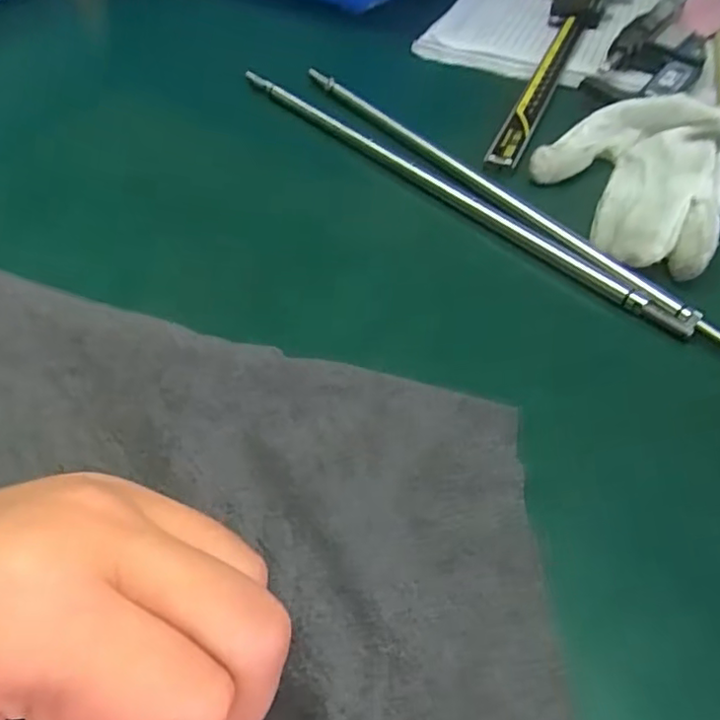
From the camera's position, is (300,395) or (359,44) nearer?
(300,395)

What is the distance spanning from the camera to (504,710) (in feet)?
0.490

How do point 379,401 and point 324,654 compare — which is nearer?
point 324,654

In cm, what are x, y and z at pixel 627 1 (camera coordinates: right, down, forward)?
(19.8, -26.6, 46.5)

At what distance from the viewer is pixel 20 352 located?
0.217 m

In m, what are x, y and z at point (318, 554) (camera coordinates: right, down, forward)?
(-0.012, 0.054, 0.173)

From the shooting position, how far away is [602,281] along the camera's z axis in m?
0.252

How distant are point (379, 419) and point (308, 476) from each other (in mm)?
32

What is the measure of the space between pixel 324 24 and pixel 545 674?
448 mm

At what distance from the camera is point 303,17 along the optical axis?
45.9cm

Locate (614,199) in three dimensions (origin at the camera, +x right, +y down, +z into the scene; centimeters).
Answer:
(11.6, -7.3, 28.5)

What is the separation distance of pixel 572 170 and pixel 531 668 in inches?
9.49

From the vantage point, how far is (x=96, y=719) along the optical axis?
0.342 ft

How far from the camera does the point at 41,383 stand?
21.0 cm

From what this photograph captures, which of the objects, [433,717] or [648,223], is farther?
[648,223]

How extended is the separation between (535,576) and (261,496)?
0.080 meters

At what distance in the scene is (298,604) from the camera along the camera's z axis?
0.165 m

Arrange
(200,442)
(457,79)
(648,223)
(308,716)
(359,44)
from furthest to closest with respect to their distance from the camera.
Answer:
(359,44), (457,79), (648,223), (200,442), (308,716)

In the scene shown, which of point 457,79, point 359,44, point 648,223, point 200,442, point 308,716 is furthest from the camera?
point 359,44

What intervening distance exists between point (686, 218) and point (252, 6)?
37.1 centimetres

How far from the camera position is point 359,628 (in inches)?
6.35

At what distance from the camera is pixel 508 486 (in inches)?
7.56
